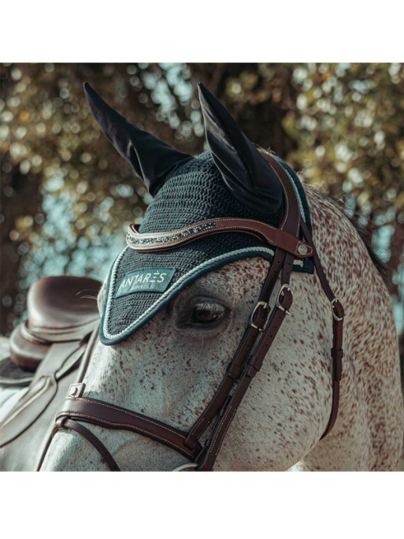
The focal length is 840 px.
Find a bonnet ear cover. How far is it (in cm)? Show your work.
Pixel: (239, 158)
Edges: (198, 84), (272, 212)
Size in pixels = sqrt((272 - 198)**2 + (212 - 84)**2) = 148 px
True size ~ 19.8 cm
Depth = focal length * true size / size in pixels = 840 * 19.8 / 148 = 112.4 cm
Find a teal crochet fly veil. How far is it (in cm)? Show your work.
Pixel: (188, 206)
Edges: (113, 343), (235, 124)
Size in pixels = sqrt((235 - 113)**2 + (343 - 124)**2) = 251 px
True size ~ 34.4 cm
Depth = focal length * true size / size in pixels = 840 * 34.4 / 251 = 115.1 cm
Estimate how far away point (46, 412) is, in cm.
148.1
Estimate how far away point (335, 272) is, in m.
1.256
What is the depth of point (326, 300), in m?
1.216
